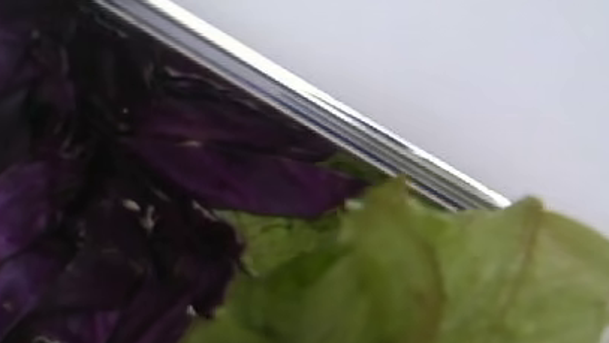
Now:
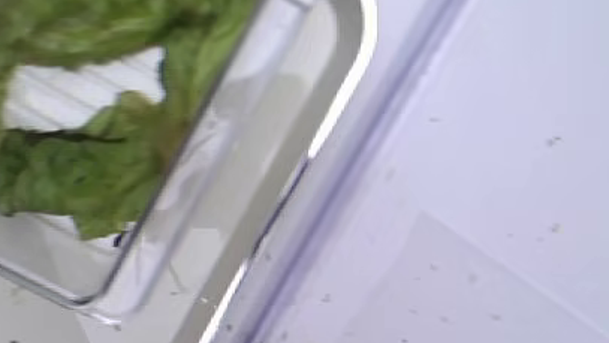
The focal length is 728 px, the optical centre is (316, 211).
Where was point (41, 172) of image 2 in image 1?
out of view
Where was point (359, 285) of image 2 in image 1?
out of view
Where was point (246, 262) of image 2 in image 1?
out of view
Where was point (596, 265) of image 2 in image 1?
out of view
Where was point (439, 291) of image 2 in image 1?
out of view
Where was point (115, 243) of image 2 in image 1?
out of view
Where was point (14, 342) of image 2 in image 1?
out of view
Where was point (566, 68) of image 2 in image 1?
out of view
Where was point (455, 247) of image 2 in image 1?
out of view
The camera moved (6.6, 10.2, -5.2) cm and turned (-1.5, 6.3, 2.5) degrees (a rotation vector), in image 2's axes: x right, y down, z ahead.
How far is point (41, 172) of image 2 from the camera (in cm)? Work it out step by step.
Same point in image 1: out of view, so can't triangulate
Estimated depth ≈ 25.5 cm
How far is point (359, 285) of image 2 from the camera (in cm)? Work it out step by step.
Same point in image 1: out of view, so can't triangulate
Estimated depth ≈ 28.6 cm
